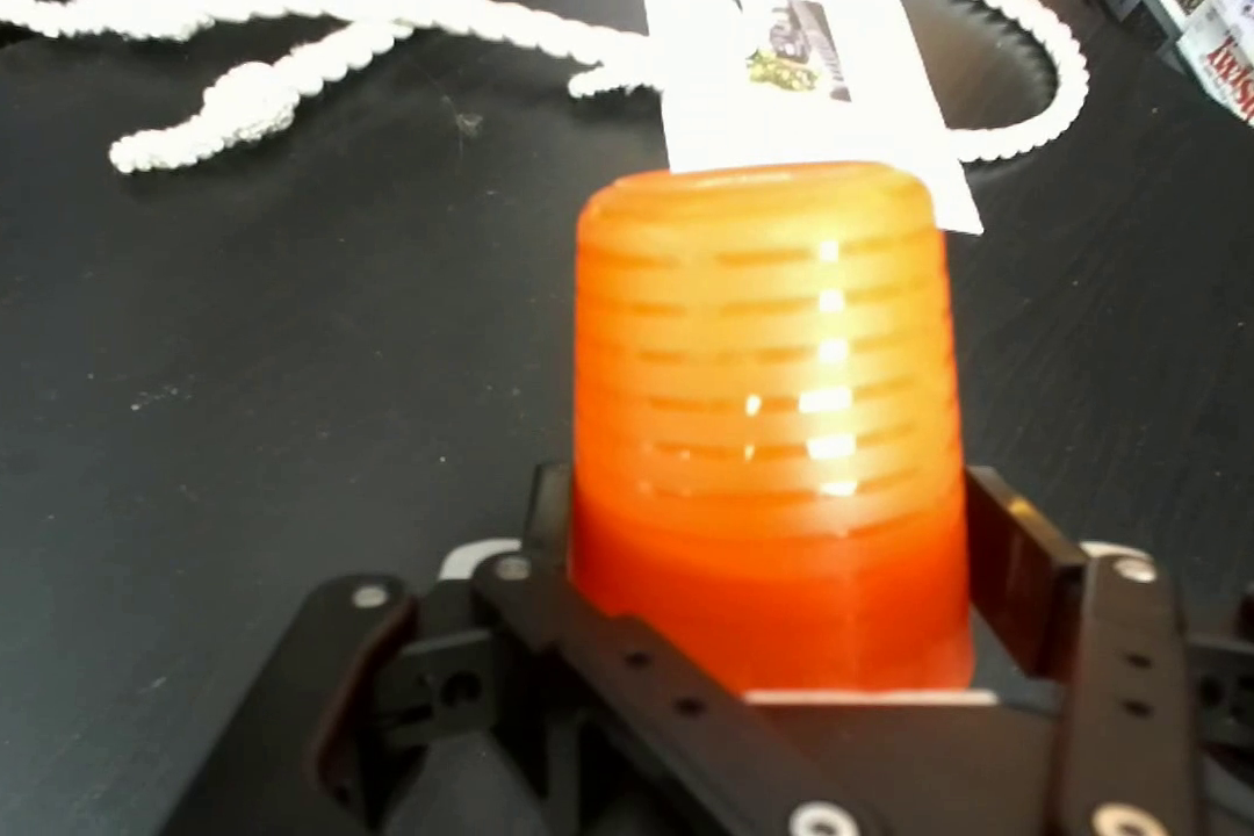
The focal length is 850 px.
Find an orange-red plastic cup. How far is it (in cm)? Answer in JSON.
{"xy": [769, 503], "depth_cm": 12.6}
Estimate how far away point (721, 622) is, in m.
0.131
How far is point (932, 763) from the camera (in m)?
0.087
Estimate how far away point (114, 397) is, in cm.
20.5
